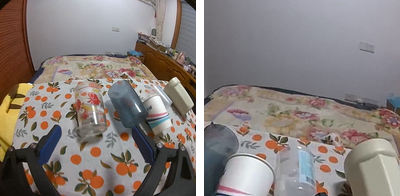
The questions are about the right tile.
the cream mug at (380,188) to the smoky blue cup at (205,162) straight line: 22.2 centimeters
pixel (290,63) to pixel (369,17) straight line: 108.7 centimeters
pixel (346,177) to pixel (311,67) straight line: 193.4 centimeters
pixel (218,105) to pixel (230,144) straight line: 87.7 centimeters
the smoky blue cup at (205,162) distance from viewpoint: 20.2 centimeters
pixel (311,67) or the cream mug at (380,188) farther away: pixel (311,67)
